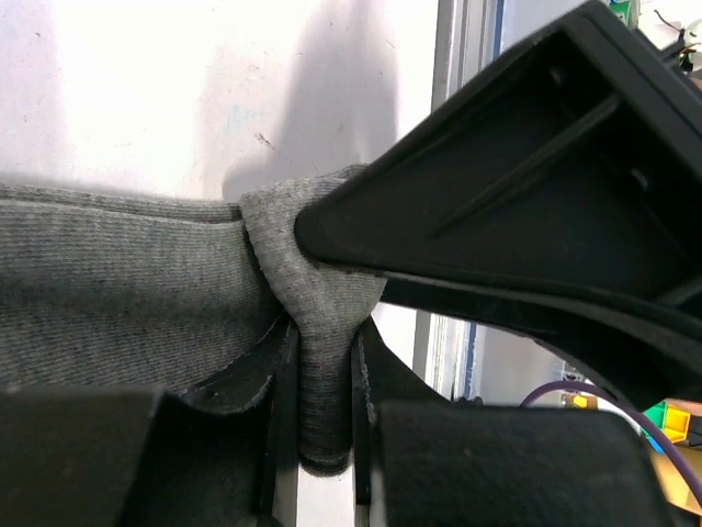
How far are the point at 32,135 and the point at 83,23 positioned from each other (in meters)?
0.03

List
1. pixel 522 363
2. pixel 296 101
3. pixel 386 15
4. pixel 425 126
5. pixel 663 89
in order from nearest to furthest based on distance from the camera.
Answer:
pixel 663 89
pixel 425 126
pixel 296 101
pixel 386 15
pixel 522 363

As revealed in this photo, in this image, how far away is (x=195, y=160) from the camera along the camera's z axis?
0.12 m

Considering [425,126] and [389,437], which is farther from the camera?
[425,126]

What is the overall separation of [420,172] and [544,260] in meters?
0.04

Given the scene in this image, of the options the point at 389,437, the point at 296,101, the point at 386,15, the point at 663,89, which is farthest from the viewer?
the point at 386,15

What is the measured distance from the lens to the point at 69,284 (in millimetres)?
93

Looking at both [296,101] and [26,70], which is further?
[296,101]

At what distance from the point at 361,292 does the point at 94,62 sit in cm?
8.7

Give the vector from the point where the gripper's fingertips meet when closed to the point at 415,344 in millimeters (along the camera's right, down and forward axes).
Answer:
(43, 27, 96)

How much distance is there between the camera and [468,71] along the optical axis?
25.8 centimetres

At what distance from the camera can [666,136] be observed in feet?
0.27

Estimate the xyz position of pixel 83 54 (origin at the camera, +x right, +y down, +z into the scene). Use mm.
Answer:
(-59, -47, 94)

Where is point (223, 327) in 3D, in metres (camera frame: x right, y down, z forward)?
(-0.038, 0.018, 0.129)

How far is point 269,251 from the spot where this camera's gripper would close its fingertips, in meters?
0.04

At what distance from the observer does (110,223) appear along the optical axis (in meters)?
0.10

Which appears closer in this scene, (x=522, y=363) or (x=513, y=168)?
(x=513, y=168)

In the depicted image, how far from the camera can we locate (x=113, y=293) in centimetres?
10.1

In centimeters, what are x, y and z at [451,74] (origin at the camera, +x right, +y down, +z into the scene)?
(5.7, -10.8, 23.9)

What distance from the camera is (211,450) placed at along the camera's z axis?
49mm

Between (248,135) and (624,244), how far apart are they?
0.11 metres

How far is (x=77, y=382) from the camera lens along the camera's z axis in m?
0.10

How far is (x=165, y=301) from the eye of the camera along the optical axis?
11.1cm

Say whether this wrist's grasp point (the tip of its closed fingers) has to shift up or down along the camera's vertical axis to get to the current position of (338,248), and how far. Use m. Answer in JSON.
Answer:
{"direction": "up", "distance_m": 0.022}

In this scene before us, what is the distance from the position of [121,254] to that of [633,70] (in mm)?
119

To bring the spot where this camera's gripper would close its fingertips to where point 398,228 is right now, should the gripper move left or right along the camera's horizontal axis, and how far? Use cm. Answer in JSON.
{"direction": "right", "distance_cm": 1.8}

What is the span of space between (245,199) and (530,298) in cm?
8.1
